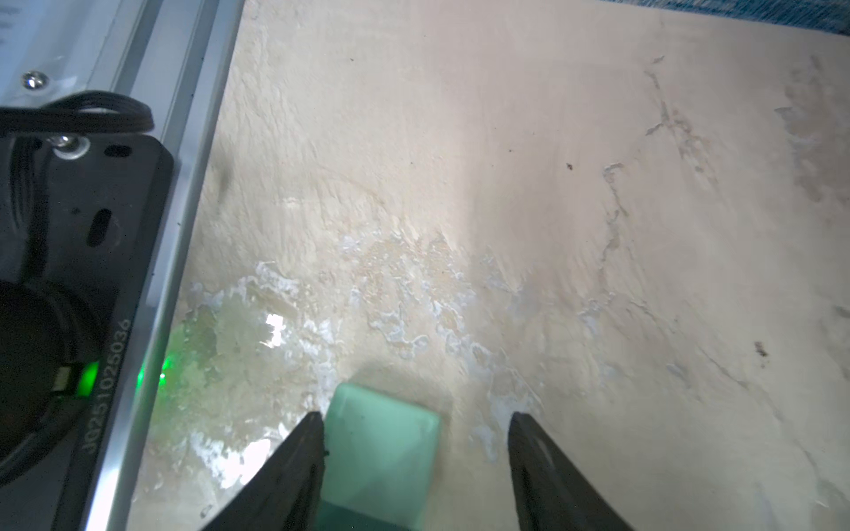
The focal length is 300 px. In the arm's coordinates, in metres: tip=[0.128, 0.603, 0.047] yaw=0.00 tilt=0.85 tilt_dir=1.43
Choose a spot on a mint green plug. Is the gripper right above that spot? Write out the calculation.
Mint green plug: at (382, 455)
Where the gripper would land: (417, 429)
Gap right in the image ≈ -0.012 m
Gap up in the image ≈ -0.007 m
Image right, in the arm's axes = (cos(yaw), sin(yaw)) = (cos(0.00), sin(0.00)) = (1.000, 0.000)
Image up, in the arm's axes = (-sin(yaw), cos(yaw)) = (0.000, 1.000)
Move = gap right · image right + gap up · image up = -0.012 · (1.000, 0.000) + (-0.007) · (0.000, 1.000) = (-0.012, -0.007) m
Goal = tip + move = (0.128, 0.603) + (-0.012, -0.007) = (0.116, 0.596) m
Distance to move = √((-0.012)² + (-0.007)²) = 0.014 m
Lined up (within 0.02 m)? 0.014 < 0.02, so yes
